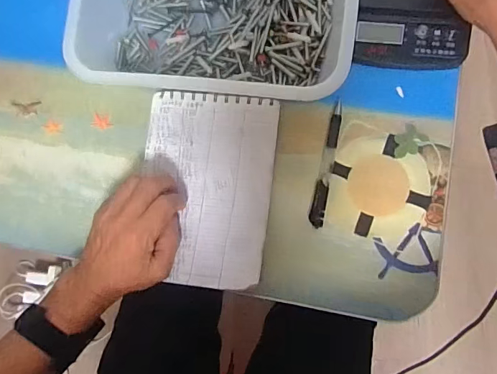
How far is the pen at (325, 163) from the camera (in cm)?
43.9
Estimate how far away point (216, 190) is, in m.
0.433
